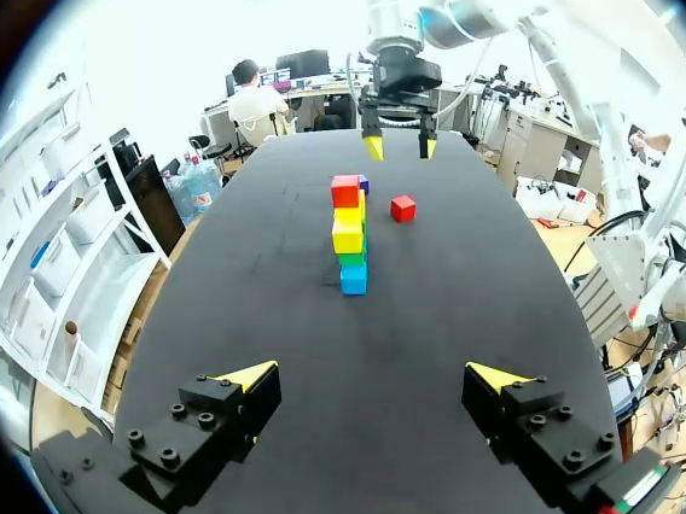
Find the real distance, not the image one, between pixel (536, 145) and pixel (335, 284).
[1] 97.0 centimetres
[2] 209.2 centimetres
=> [2] 209.2 centimetres
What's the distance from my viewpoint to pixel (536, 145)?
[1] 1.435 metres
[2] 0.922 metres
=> [1] 1.435 metres
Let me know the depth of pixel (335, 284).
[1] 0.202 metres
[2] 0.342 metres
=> [2] 0.342 metres
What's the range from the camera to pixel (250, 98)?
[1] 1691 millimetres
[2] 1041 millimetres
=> [1] 1691 millimetres
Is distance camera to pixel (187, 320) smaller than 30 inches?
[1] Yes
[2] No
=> [1] Yes
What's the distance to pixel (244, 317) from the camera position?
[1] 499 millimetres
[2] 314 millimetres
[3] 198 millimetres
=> [2] 314 millimetres
